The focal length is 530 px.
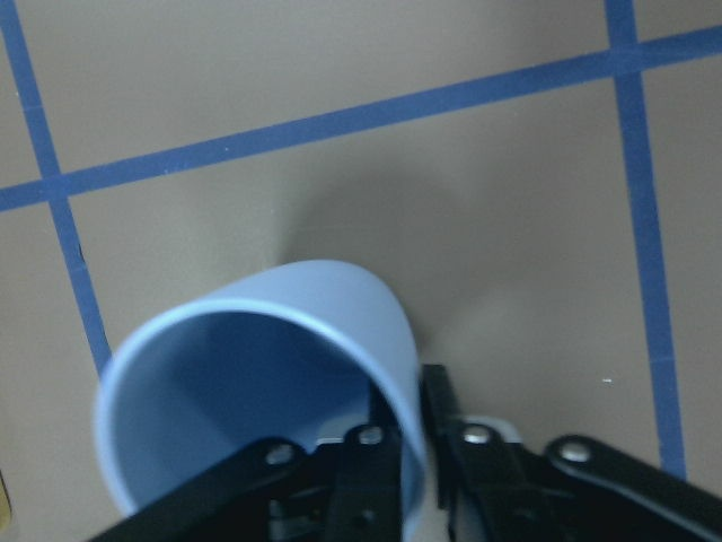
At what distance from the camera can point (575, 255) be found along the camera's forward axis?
0.21 m

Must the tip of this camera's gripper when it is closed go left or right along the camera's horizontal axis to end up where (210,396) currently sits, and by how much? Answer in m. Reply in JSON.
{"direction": "left", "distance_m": 0.066}

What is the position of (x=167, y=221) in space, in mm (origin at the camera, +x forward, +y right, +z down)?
(225, -87, -20)

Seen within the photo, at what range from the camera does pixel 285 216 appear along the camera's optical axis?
0.22m

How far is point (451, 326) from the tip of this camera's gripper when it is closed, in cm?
6.6

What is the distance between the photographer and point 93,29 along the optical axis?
214 mm

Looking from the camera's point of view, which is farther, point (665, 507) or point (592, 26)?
point (592, 26)

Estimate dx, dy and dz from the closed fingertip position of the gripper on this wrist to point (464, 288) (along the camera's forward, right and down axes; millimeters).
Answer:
(57, 27, -31)

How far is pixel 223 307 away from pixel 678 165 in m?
0.17

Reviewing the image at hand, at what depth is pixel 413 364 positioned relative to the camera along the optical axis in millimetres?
176

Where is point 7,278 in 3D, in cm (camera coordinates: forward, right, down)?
(24.0, -16.6, 0.4)

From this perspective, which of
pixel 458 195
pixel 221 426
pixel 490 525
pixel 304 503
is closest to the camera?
pixel 490 525

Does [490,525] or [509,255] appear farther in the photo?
[509,255]

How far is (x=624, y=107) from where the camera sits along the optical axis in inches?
7.71

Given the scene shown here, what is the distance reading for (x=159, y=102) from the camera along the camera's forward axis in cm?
21.6

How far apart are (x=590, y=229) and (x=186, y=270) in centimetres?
16.8

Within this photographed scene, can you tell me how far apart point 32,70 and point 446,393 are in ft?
0.70

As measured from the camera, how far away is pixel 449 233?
8.35 inches

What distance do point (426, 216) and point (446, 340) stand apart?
0.173 feet

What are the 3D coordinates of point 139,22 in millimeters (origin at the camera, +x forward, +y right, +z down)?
(211, -93, -99)

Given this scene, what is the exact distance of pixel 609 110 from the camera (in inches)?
7.74

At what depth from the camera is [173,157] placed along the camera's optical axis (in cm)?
22.0

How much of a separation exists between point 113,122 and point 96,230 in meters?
0.05

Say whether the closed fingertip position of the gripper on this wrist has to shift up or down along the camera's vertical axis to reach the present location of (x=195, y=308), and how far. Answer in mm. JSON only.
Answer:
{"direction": "up", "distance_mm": 28}

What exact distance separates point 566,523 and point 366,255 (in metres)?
0.13

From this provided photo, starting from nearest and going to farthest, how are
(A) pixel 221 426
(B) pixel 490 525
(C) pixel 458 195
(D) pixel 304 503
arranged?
(B) pixel 490 525 → (D) pixel 304 503 → (A) pixel 221 426 → (C) pixel 458 195

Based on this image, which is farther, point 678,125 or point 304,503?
point 678,125
